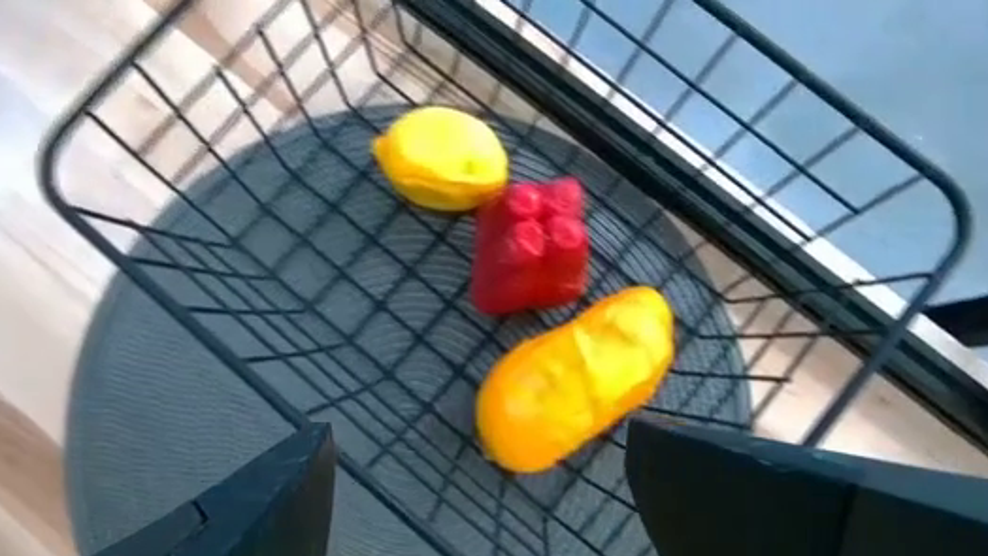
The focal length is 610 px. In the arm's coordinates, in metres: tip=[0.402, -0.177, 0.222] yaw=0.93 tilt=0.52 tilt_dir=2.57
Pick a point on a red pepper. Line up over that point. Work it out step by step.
Red pepper: pixel (530, 238)
Spot straight below the gripper: (462, 441)
Gap right in the picture ≈ 0.030 m
Gap up in the picture ≈ 0.091 m
Picture right, in the arm's axes = (cos(yaw), sin(yaw)) = (cos(0.93), sin(0.93)) = (0.598, 0.802)
Picture up, in the arm's axes = (-sin(yaw), cos(yaw)) = (-0.802, 0.598)
Move = gap right × picture right + gap up × picture up = 0.030 × (0.598, 0.802) + 0.091 × (-0.802, 0.598) = (-0.055, 0.078) m
Goal = tip + move = (0.402, -0.177) + (-0.055, 0.078) = (0.347, -0.099) m
Distance to move = √((-0.055)² + 0.078²) = 0.095 m
Lined up before moving (within 0.02 m)? 0.095 ≥ 0.02, so no
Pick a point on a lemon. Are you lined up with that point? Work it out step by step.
Lemon: pixel (438, 151)
Spot straight below the gripper: (462, 441)
Gap right in the picture ≈ -0.013 m
Gap up in the picture ≈ 0.144 m
Picture right, in the arm's axes = (cos(yaw), sin(yaw)) = (cos(0.93), sin(0.93)) = (0.598, 0.802)
Picture up, in the arm's axes = (-sin(yaw), cos(yaw)) = (-0.802, 0.598)
Move = gap right × picture right + gap up × picture up = -0.013 × (0.598, 0.802) + 0.144 × (-0.802, 0.598) = (-0.123, 0.076) m
Goal = tip + move = (0.402, -0.177) + (-0.123, 0.076) = (0.279, -0.101) m
Distance to move = √((-0.123)² + 0.076²) = 0.145 m
Lined up (within 0.02 m)? 0.145 ≥ 0.02, so no
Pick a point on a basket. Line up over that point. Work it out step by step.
Basket: pixel (308, 274)
Spot straight below the gripper: (462, 441)
Gap right in the picture ≈ -0.087 m
Gap up in the picture ≈ 0.093 m
Picture right, in the arm's axes = (cos(yaw), sin(yaw)) = (cos(0.93), sin(0.93)) = (0.598, 0.802)
Picture up, in the arm's axes = (-sin(yaw), cos(yaw)) = (-0.802, 0.598)
Move = gap right × picture right + gap up × picture up = -0.087 × (0.598, 0.802) + 0.093 × (-0.802, 0.598) = (-0.127, -0.014) m
Goal = tip + move = (0.402, -0.177) + (-0.127, -0.014) = (0.275, -0.191) m
Distance to move = √((-0.127)² + (-0.014)²) = 0.128 m
Lined up before moving (within 0.02 m)? 0.128 ≥ 0.02, so no
